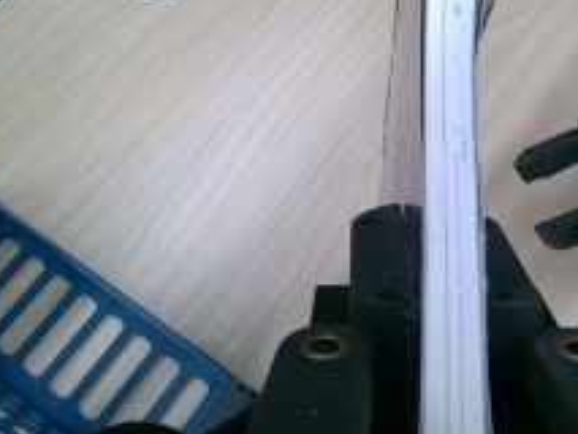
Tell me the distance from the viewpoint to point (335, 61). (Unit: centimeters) 46.9
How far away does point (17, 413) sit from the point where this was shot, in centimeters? 35.6
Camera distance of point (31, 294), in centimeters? 42.0
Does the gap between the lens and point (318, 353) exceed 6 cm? Yes.
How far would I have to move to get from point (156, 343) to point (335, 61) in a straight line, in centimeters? 25.0
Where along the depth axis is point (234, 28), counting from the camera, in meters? 0.490
